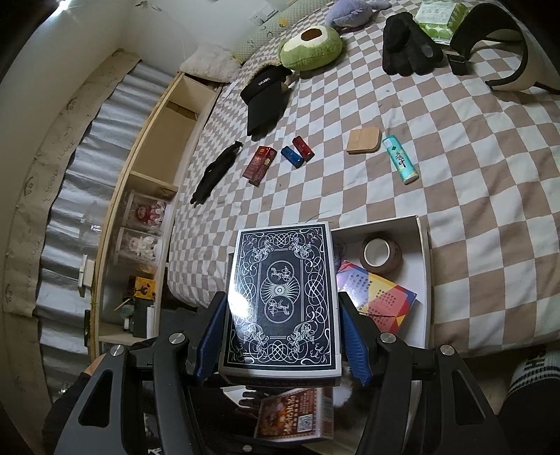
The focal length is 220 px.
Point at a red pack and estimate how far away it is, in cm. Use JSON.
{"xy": [258, 163], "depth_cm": 45.5}
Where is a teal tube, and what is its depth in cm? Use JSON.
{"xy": [400, 159], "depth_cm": 22.7}
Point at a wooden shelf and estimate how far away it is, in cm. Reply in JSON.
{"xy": [153, 147], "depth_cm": 97.1}
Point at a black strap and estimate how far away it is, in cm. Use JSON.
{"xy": [216, 172], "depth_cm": 61.8}
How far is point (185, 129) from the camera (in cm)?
113.3
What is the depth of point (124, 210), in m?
0.747
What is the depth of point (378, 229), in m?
0.197
